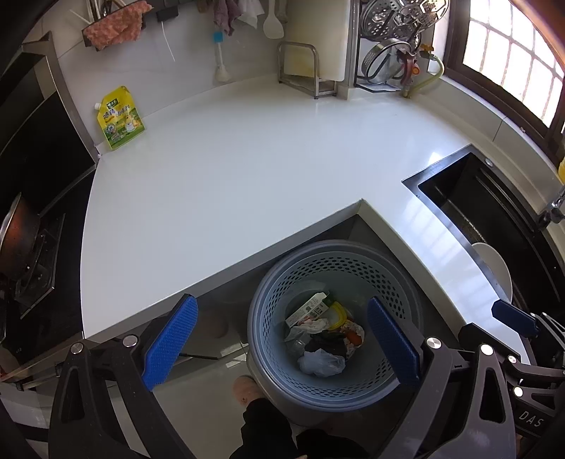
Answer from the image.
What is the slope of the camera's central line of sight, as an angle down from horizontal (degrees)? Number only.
55
